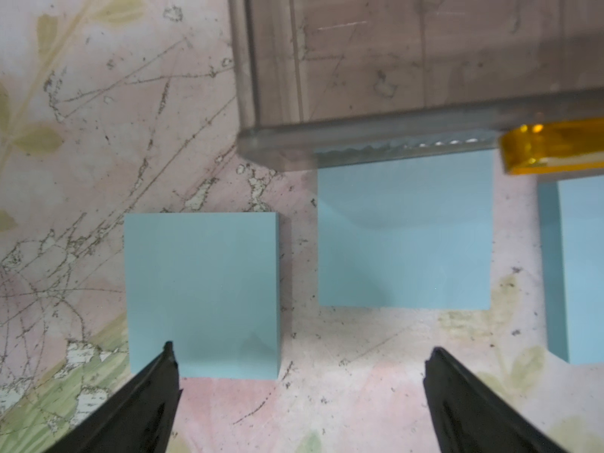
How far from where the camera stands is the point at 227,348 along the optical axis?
127 millimetres

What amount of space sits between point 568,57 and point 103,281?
0.253 metres

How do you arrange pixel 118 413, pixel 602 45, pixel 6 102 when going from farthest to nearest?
pixel 6 102 > pixel 602 45 > pixel 118 413

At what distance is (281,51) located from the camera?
0.124 m

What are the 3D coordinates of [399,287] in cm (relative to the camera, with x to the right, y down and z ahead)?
(4.5, 2.6, 11.8)

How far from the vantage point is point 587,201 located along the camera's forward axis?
109 mm

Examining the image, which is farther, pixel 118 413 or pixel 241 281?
pixel 241 281

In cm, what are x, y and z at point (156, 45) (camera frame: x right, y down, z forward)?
(-7.5, -8.7, 12.9)

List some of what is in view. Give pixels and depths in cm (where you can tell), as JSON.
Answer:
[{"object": "mat", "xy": [43, 195], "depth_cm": 14.0}, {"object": "gold handle", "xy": [588, 140]}, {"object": "pulled-out bottom drawer", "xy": [377, 71], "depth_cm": 12.1}]

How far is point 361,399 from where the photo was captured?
0.133 m

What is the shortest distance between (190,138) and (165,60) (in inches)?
1.53

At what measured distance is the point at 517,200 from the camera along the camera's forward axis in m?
0.120

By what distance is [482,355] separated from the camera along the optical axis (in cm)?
12.6

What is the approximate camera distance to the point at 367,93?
0.122 m

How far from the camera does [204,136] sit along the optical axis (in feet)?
0.427

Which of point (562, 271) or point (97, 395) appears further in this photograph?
point (97, 395)

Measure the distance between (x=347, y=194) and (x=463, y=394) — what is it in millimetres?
79
